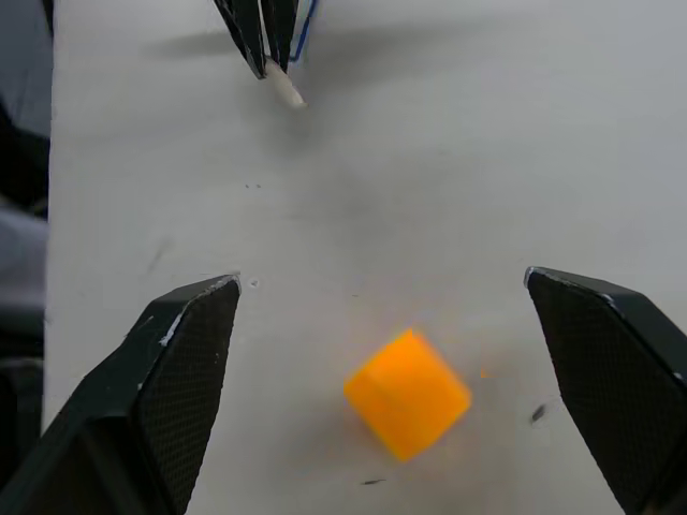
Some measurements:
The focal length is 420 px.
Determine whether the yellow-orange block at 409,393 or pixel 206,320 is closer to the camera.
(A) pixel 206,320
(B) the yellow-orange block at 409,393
(A)

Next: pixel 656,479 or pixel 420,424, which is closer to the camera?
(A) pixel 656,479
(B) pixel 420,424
(A)

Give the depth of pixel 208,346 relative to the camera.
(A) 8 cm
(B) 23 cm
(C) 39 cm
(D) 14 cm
(A)

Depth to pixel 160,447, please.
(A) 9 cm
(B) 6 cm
(B)

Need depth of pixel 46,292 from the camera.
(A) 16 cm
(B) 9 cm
(A)

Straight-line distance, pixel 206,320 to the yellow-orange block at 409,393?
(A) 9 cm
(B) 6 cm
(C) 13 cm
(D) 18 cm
(B)

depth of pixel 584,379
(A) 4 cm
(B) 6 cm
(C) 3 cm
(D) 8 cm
(D)

